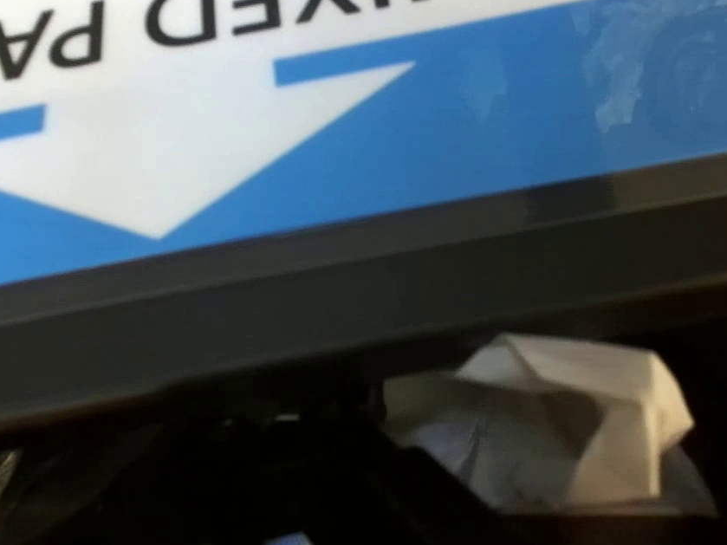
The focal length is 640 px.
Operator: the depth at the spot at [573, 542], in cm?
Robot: 8.8
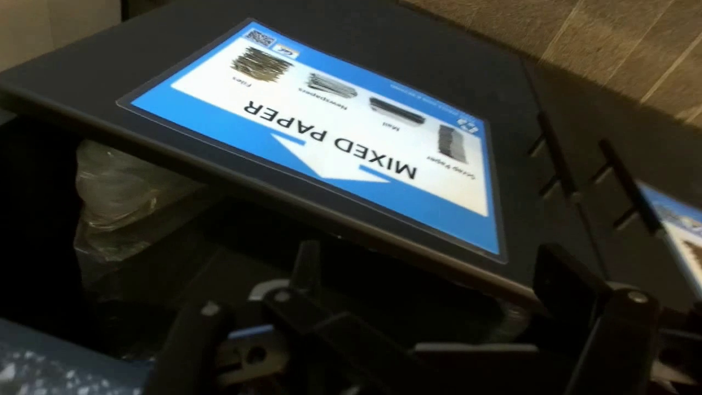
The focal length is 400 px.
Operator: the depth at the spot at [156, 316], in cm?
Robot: 53.7
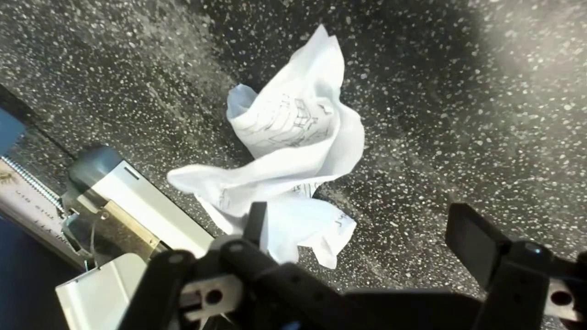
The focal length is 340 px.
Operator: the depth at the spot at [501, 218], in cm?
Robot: 22.3
